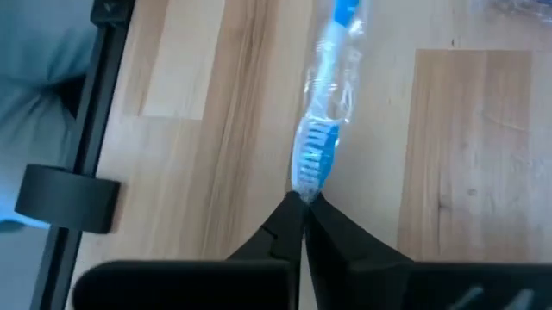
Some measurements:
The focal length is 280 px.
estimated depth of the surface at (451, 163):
9.8 cm.
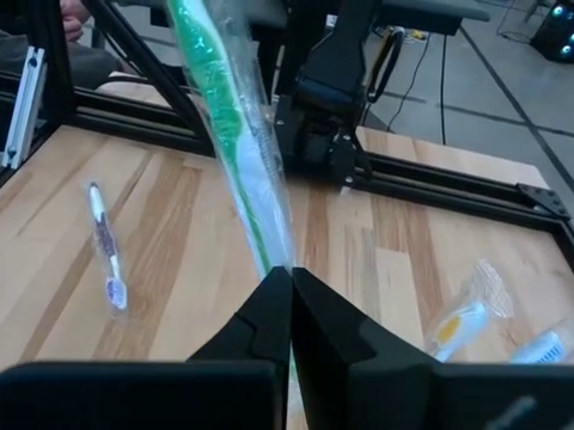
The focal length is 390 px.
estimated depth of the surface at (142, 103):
57.1 cm.
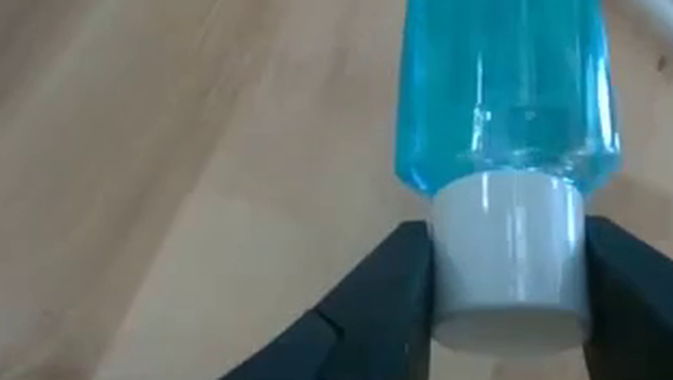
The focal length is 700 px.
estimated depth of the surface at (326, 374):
6.3 cm.
